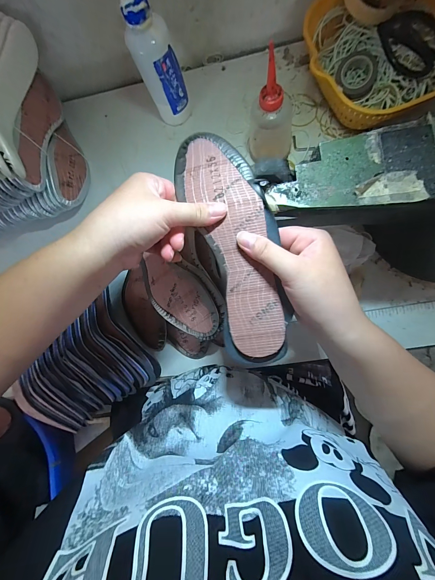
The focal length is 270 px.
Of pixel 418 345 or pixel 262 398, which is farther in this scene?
pixel 418 345

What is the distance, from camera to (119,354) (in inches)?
15.99

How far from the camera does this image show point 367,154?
25.2cm

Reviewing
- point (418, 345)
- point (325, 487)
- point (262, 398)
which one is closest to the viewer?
point (325, 487)

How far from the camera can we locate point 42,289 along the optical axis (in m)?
0.203

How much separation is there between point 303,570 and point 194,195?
0.288 metres

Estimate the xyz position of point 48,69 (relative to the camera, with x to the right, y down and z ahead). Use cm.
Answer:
(-27.5, -36.0, 44.6)

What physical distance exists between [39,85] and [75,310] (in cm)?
37.4

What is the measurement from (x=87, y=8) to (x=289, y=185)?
1.264 ft

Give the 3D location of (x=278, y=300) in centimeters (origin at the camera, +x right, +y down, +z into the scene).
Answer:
(5.8, 1.0, 26.0)

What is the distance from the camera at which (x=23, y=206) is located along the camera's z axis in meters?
0.424

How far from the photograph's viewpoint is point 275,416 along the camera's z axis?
1.055ft

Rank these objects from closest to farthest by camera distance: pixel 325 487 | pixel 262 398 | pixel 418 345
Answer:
pixel 325 487 → pixel 262 398 → pixel 418 345

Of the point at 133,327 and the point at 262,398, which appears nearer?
the point at 262,398

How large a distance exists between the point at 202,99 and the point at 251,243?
0.360m

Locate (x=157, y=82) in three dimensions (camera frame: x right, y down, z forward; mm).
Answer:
(-83, -288, 379)

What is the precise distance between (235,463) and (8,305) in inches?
8.57

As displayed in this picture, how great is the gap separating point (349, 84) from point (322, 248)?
0.315m

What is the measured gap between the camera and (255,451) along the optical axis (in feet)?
0.784

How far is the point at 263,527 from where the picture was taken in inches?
7.30

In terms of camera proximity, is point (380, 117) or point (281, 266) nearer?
point (281, 266)

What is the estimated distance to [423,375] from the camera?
0.245 meters

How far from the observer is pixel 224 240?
0.262m
